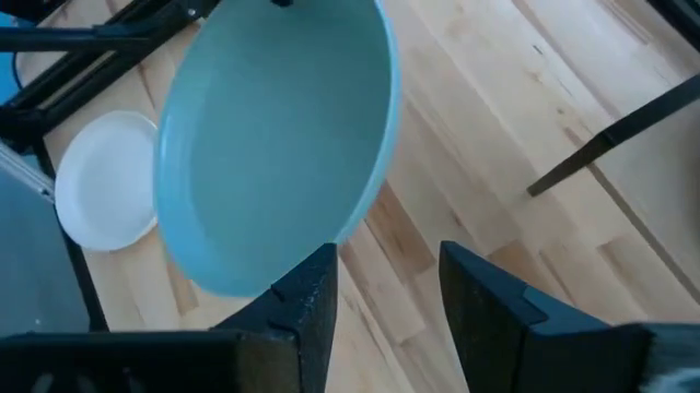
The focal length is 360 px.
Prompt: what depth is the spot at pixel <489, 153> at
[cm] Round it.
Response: 37 cm.

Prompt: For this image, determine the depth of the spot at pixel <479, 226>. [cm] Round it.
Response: That's 37 cm.

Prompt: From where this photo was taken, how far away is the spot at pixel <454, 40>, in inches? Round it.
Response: I'd say 16 in.

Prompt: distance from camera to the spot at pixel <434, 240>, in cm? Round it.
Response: 37 cm.

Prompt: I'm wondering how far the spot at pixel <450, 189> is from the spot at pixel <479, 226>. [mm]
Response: Close to 49 mm.

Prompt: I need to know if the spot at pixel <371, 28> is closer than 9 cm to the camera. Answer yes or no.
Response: no

